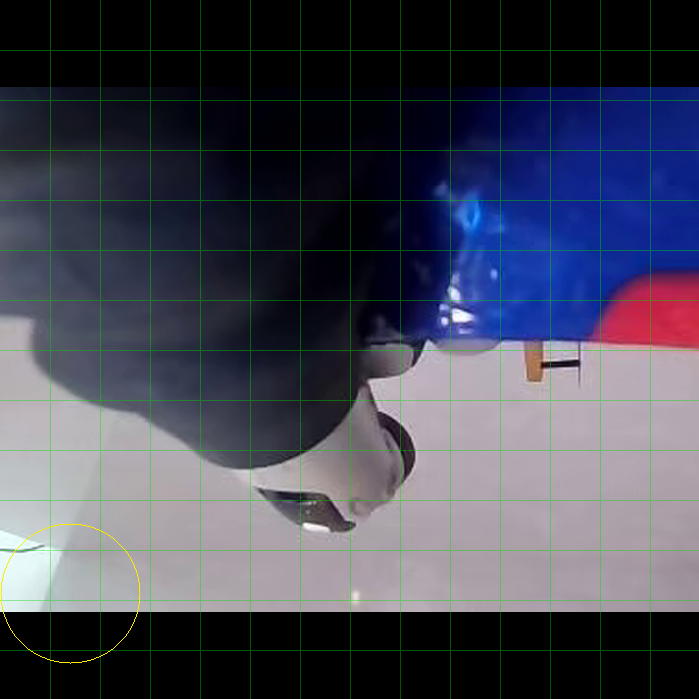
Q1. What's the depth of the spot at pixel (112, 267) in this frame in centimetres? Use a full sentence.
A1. The spot at pixel (112, 267) is at a depth of 5.6 cm.

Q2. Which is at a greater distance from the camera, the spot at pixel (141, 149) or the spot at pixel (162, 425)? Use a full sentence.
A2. For the spot at pixel (141, 149) versus the spot at pixel (162, 425), the deeper object is the spot at pixel (162, 425).

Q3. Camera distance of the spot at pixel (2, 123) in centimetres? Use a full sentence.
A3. The camera sees the spot at pixel (2, 123) at a depth of 4.0 cm.

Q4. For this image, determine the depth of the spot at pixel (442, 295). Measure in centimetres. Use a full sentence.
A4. The spot at pixel (442, 295) lies at roughly 8.7 cm from the camera.

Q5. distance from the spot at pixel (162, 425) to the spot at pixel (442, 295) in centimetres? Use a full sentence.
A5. The estimated distance from the spot at pixel (442, 295) to the spot at pixel (162, 425) is 4.5 cm.

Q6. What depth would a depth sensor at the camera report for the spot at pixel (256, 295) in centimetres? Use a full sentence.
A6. The spot at pixel (256, 295) appears at a camera distance of 6.3 cm.

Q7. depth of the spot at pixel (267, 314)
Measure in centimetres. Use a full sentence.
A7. The picture puts the spot at pixel (267, 314) at a depth of 6.4 cm.

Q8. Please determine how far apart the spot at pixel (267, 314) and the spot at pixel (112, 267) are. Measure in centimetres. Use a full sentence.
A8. The 3D distance between the spot at pixel (267, 314) and the spot at pixel (112, 267) comes to 1.6 cm.

